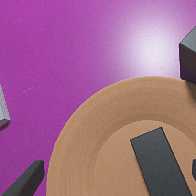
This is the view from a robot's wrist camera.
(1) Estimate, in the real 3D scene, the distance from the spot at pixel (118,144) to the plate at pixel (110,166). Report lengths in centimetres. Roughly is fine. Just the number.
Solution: 2
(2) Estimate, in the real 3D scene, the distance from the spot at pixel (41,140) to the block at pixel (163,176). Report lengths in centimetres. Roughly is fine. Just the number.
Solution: 12
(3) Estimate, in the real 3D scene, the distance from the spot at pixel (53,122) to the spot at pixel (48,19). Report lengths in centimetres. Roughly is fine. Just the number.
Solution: 13
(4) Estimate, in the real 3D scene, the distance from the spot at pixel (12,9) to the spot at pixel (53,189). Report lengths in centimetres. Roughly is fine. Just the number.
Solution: 24
